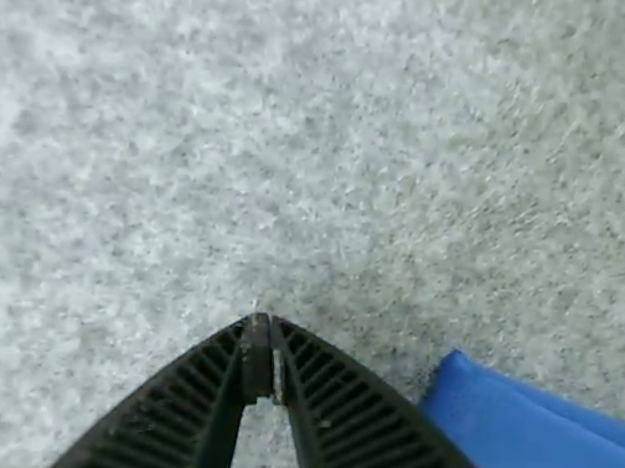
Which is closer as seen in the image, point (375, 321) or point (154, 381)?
point (154, 381)

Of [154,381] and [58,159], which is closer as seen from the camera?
[154,381]

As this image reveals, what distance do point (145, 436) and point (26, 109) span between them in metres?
0.081

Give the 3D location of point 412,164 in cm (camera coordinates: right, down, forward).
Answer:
(2.5, -1.8, 14.3)

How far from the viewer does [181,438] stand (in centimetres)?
8.9

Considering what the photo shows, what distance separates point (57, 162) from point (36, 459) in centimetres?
7.9

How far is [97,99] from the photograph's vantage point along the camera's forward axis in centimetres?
12.9

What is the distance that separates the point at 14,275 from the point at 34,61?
51 mm

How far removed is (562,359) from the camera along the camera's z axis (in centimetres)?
16.3

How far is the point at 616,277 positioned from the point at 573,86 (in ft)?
0.179

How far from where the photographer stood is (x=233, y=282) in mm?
143

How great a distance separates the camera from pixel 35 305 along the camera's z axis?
13.8 centimetres

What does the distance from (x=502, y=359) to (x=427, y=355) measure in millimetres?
22

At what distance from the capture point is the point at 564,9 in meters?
0.141

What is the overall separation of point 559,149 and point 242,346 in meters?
0.096

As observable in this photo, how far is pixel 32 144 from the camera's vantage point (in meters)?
0.129

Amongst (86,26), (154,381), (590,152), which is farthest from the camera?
(590,152)

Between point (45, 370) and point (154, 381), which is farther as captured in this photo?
point (45, 370)

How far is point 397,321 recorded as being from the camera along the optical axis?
0.153m

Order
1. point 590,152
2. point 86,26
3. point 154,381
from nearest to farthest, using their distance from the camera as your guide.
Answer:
1. point 154,381
2. point 86,26
3. point 590,152

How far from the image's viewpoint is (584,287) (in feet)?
0.520

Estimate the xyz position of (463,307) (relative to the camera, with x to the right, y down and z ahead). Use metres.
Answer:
(0.041, 0.020, 0.155)

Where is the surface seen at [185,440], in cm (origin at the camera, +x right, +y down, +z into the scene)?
(-2.0, 3.3, 8.9)
